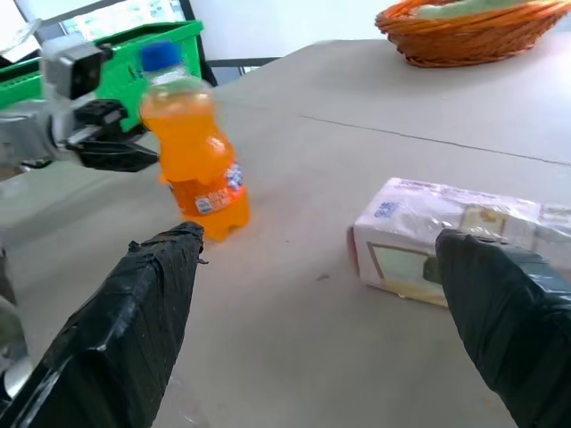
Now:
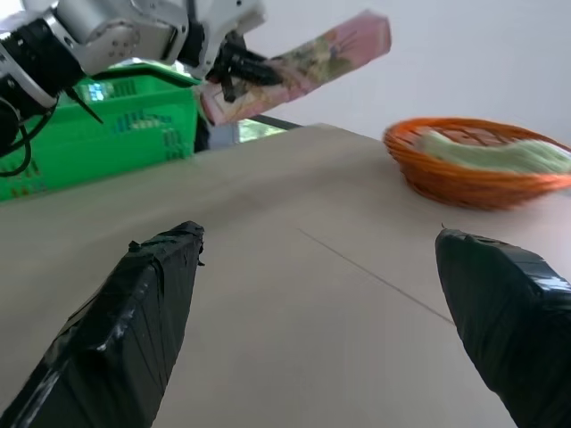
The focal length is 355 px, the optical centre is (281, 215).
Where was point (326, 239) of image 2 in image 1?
[331, 119]
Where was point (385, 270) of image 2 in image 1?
[388, 126]
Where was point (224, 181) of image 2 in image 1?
[235, 104]
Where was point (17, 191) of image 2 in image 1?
hidden
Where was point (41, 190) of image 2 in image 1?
hidden
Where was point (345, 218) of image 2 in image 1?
[349, 101]
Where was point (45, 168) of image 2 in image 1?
hidden
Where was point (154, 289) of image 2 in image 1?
on the gripper
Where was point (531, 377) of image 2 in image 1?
on the gripper
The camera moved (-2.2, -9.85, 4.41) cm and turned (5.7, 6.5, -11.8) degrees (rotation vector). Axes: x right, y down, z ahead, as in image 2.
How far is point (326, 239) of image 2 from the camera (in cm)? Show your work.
Same point in image 1: (331, 119)
Lens distortion: small
Corrected for the turn = (331, 119) rotated by (-5.7, -6.5, 11.8) degrees = (304, 164)
Parallax in y = 164 - 239 = -75 px
Pixels from centre = 164 - 215 = -51 px
Depth = (focal length · move down - pixels from centre · move ahead) / parallax = (355 · (-9.85) - (-51) · 4.41) / (-75) = (-3496.75 - (-224.91)) / (-75) = -3271.84 / (-75) = 43.6 cm
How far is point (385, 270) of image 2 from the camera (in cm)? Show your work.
Same point in image 1: (388, 126)
Lens distortion: small
Corrected for the turn = (388, 126) rotated by (-5.7, -6.5, 11.8) degrees = (356, 183)
Parallax in y = 183 - 270 = -87 px
Pixels from centre = 183 - 215 = -32 px
Depth = (focal length · move down - pixels from centre · move ahead) / parallax = (355 · (-9.85) - (-32) · 4.41) / (-87) = (-3496.75 - (-141.12)) / (-87) = -3355.63 / (-87) = 38.6 cm
